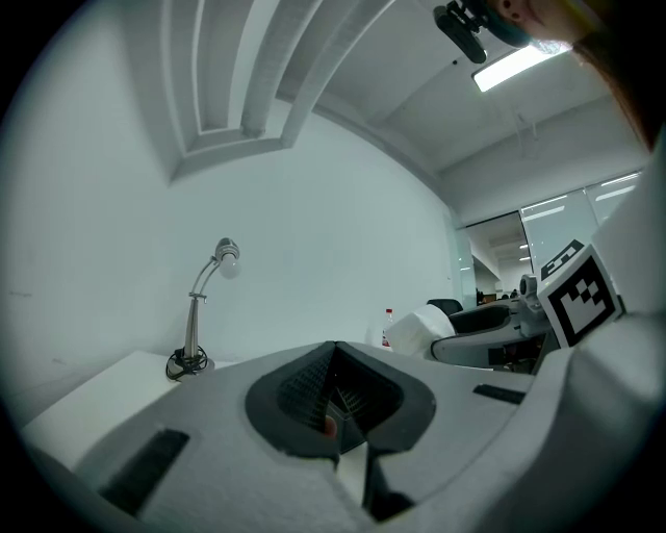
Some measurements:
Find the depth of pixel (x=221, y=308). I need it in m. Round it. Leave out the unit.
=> 0.52
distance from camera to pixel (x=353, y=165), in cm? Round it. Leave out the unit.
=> 103
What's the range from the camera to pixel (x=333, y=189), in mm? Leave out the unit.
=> 894
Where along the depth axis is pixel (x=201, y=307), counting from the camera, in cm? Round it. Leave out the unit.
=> 48
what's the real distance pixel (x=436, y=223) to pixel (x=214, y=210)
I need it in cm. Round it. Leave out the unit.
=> 200
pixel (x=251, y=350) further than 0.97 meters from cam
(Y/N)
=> N.
